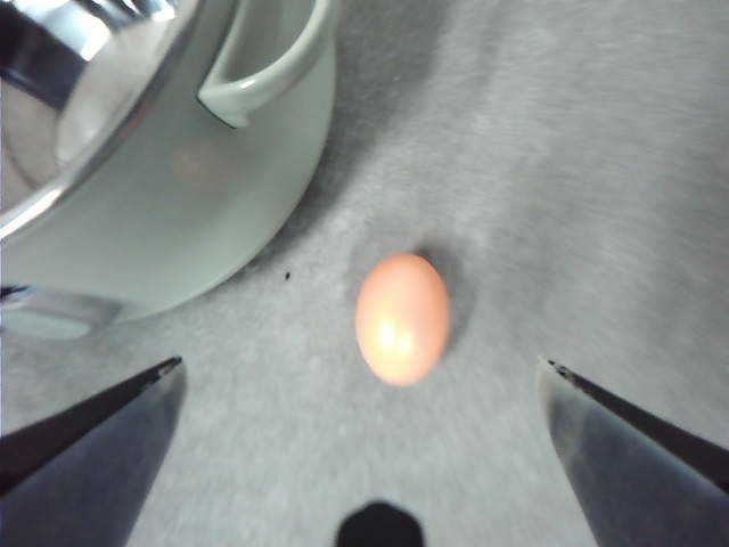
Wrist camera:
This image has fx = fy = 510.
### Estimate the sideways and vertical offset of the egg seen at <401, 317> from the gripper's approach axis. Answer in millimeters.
12 mm right, then 27 mm down.

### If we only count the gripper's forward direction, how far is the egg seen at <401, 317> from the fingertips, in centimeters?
About 8.6 cm.

